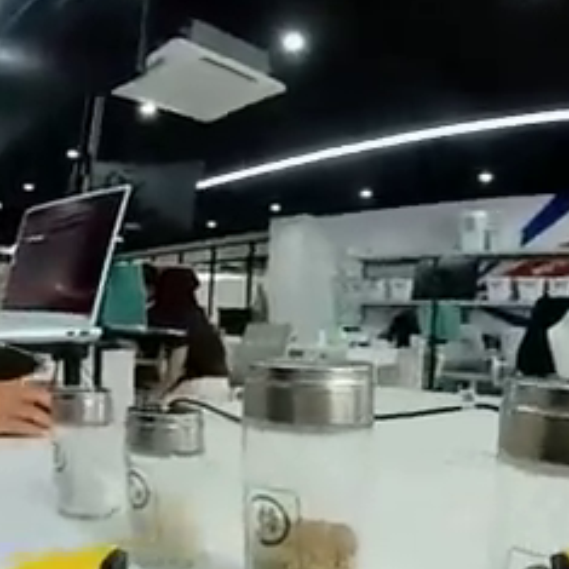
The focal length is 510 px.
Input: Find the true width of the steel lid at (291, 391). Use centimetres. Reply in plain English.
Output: To fit around the steel lid at (291, 391), the fingers should spread 2.5 cm.
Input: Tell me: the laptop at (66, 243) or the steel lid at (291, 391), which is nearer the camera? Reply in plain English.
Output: In the depth comparison of the laptop at (66, 243) and the steel lid at (291, 391), the closer one is the steel lid.
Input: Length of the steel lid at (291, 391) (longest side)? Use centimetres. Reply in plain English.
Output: Lengthwise, the steel lid at (291, 391) comes in at around 5.0 cm.
